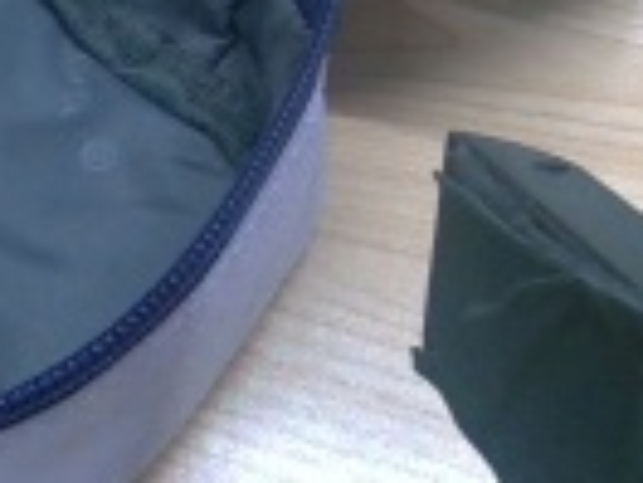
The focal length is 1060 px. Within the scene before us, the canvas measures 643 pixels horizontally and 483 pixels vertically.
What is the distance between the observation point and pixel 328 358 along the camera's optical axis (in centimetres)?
17.1

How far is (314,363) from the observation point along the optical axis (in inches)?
6.72

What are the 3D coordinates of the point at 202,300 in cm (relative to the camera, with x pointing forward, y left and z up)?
(13.5, 1.5, -0.7)

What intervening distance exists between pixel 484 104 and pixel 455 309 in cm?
10.8

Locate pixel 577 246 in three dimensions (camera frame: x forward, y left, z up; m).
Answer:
(0.086, -0.018, 0.000)

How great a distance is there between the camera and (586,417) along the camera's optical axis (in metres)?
0.083

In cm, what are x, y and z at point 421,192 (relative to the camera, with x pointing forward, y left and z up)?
(18.8, -1.6, 0.9)

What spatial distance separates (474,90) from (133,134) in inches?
2.47

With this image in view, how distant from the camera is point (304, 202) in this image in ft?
0.547

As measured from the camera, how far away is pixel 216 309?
5.65 inches

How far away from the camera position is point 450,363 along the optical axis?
9.9 centimetres

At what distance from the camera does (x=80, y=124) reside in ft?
0.588

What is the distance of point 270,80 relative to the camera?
17.5 cm

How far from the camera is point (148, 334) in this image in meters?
0.125

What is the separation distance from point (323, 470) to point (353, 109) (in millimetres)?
66
